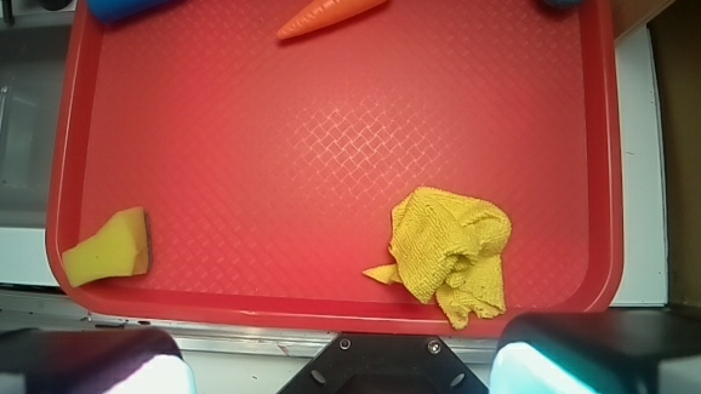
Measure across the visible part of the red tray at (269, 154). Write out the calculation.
Real span ≈ 43.6 cm
Edge pixels: (61, 116), (617, 139)
Span in pixels = √((617 - 61)² + (139 - 116)²) = 556 px
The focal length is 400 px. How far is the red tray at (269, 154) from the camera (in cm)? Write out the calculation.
Distance from the camera = focal length · real span / span in pixels = 400 · 43.6 / 556 = 31.4 cm
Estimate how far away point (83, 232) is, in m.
0.316
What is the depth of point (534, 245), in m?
0.302
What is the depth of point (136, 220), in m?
0.300
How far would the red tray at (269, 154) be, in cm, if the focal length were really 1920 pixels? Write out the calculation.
Distance from the camera = focal length · real span / span in pixels = 1920 · 43.6 / 556 = 150.6 cm
